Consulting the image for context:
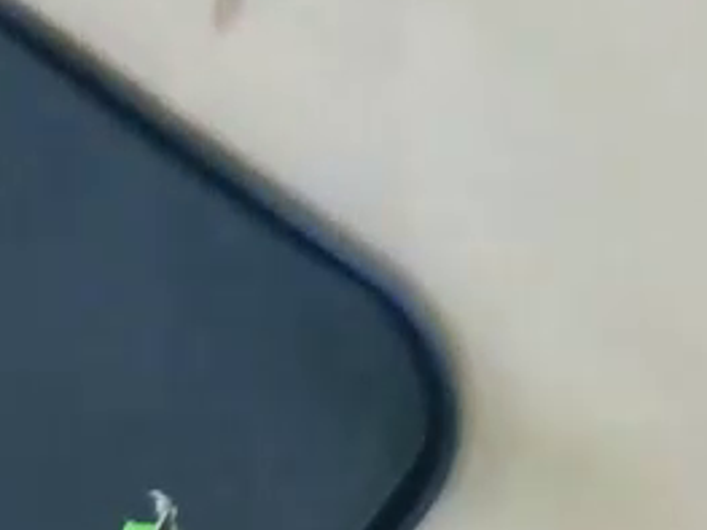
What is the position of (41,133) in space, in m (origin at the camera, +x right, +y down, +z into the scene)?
(-0.122, -0.051, 0.367)

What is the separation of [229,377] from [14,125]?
0.133m

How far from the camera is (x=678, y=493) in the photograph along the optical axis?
316 mm

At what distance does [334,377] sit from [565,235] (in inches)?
3.70

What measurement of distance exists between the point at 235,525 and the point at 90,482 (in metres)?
0.062

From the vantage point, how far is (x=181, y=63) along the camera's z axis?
35.3 centimetres

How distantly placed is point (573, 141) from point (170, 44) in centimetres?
15.1

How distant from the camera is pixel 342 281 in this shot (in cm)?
33.8

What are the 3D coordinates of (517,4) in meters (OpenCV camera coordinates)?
(0.055, -0.089, 0.322)

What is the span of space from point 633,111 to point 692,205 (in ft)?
0.122

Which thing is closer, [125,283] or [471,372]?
[471,372]

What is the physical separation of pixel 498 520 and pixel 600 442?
1.79 inches

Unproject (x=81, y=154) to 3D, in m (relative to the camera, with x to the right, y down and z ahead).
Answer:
(-0.104, -0.042, 0.363)

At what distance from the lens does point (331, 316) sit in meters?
0.339

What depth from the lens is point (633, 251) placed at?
1.038 feet

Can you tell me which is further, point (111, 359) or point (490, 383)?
point (111, 359)

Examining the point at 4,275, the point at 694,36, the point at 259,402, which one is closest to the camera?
the point at 694,36

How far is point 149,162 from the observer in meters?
0.355

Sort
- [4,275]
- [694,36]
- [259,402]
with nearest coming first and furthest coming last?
[694,36] → [259,402] → [4,275]

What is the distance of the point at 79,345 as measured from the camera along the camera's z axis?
1.202 ft

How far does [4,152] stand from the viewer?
37.2cm

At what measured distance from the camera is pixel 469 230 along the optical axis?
0.329 metres

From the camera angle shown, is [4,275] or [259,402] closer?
[259,402]
